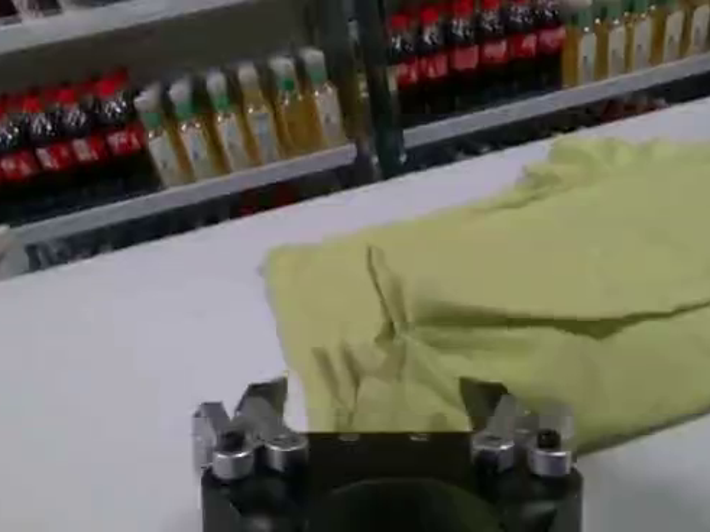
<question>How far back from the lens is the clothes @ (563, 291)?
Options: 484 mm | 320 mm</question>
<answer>320 mm</answer>
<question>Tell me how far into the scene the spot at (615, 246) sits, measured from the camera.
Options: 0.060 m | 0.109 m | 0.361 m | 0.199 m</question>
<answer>0.361 m</answer>
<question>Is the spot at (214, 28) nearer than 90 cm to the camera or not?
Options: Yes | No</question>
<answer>No</answer>
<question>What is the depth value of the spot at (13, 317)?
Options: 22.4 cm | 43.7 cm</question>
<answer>43.7 cm</answer>
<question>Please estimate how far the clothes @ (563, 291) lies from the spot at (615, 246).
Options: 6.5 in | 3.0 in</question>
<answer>3.0 in</answer>
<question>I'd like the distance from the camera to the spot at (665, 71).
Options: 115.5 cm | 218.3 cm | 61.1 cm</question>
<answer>115.5 cm</answer>
